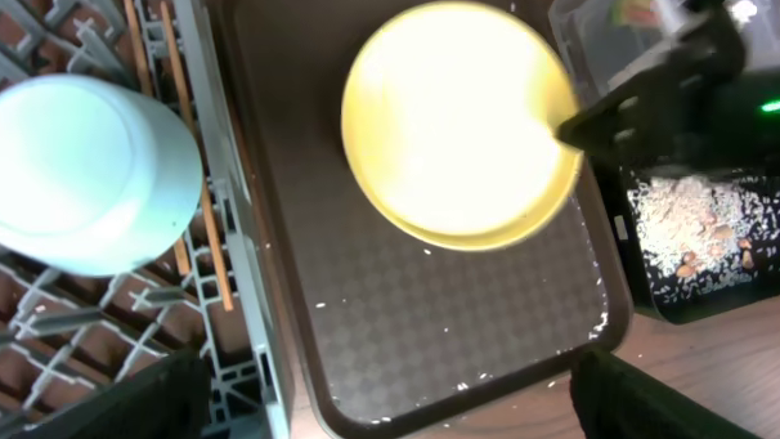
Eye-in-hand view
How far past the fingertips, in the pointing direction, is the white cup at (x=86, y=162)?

The white cup at (x=86, y=162): 13.6 cm.

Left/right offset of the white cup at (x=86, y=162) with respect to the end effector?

15.5 cm left.

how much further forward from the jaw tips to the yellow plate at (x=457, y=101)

It's 28.6 cm.

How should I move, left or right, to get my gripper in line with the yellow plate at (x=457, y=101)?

Right, no doubt.

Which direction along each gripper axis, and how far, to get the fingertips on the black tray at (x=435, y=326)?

It's 4.2 cm right, 15.9 cm down and 20.6 cm forward in the gripper's frame.

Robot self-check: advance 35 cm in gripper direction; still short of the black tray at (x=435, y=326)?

no

